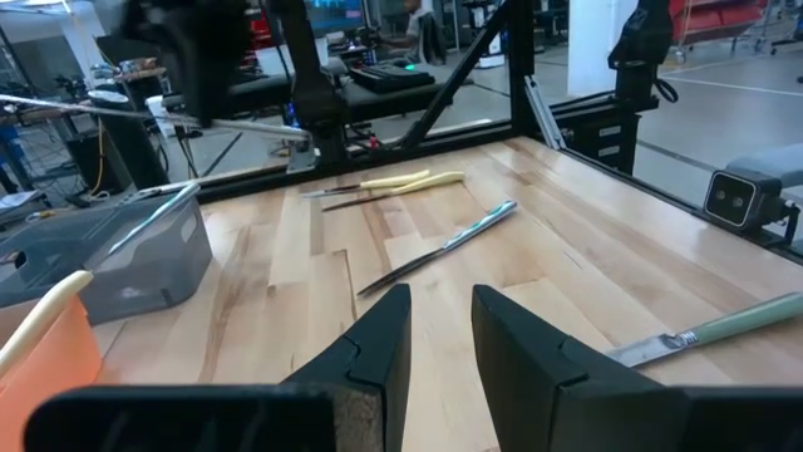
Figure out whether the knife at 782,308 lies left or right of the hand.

Right, as far as I can tell.

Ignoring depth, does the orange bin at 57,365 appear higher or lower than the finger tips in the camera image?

In the camera image, the orange bin at 57,365 appears lower than the finger tips.

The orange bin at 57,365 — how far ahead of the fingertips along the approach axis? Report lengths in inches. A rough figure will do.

It's 6 in.

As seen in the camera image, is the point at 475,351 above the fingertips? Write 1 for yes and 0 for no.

0.

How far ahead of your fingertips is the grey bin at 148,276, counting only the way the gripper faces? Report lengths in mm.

266 mm more.

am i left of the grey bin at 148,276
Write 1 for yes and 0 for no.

0

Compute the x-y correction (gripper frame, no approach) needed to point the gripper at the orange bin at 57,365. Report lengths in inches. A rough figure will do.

You'd move 10 in left and 5 in down.

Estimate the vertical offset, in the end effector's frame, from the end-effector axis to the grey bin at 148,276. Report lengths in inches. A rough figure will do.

Shift 5 in down.

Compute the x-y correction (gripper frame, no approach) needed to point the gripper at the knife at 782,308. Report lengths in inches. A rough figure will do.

Move 10 in right and 4 in down.

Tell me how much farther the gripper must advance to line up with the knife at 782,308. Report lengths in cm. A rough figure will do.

About 15 cm, forward only.

